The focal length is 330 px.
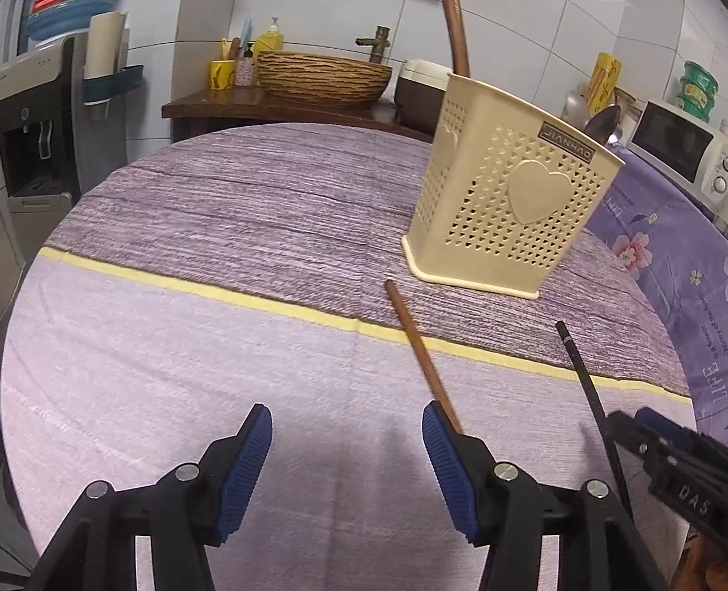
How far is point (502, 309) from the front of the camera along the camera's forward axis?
0.837ft

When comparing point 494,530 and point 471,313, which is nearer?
point 494,530

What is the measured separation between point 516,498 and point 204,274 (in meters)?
0.22

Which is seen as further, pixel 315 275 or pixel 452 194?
pixel 315 275

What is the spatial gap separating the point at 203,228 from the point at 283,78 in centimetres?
66.1

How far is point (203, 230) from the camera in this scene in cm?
24.4

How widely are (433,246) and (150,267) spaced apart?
8.22 inches

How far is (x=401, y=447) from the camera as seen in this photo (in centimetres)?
15.0

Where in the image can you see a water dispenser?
[34,126]

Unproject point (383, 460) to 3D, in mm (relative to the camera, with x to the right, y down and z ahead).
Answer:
(10, 78, 143)

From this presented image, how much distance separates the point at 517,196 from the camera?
8.10 inches

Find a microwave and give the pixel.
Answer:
[679, 145]

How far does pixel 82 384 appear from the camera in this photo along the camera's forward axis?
12.4 centimetres

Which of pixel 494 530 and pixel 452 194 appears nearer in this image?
pixel 494 530

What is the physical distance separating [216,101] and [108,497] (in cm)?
88.0

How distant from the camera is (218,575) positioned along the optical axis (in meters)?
0.08

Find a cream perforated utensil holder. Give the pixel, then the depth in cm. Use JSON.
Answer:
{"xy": [505, 206], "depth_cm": 21.3}

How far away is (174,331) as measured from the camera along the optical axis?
16.8cm

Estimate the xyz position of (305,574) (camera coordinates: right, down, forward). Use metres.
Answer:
(-0.022, 0.111, 0.094)

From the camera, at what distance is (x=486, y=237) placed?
0.769 ft
